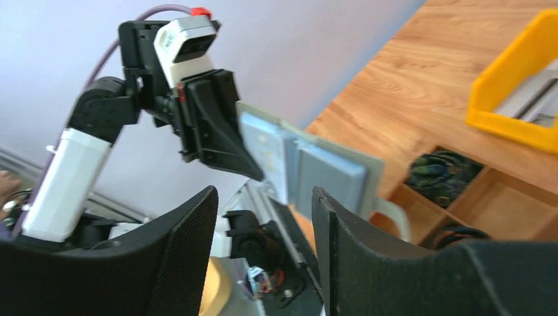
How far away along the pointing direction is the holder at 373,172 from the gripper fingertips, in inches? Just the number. 1.9
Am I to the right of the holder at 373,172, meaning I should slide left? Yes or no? no
